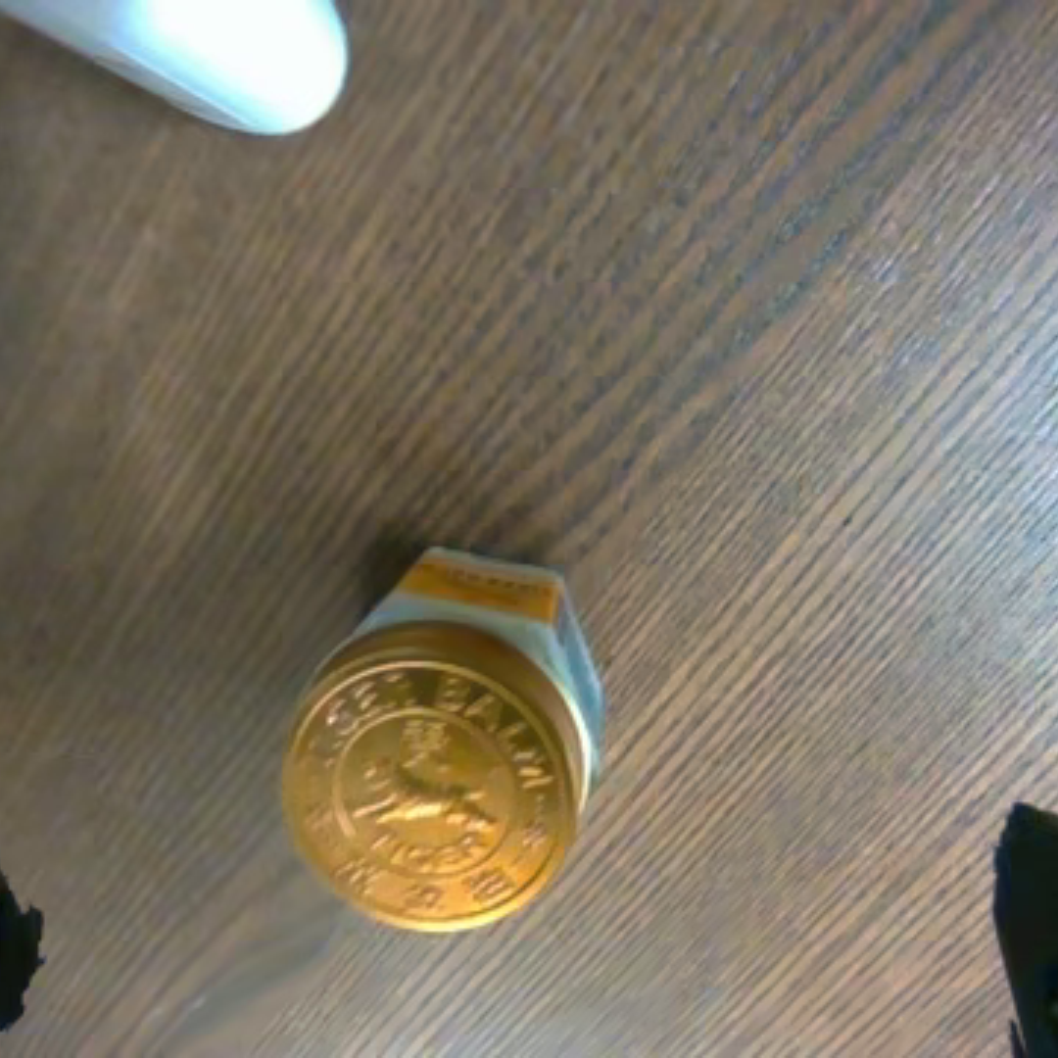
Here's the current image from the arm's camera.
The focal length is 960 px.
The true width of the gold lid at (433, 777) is 37 mm.
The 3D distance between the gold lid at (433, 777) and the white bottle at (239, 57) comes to 96 mm.
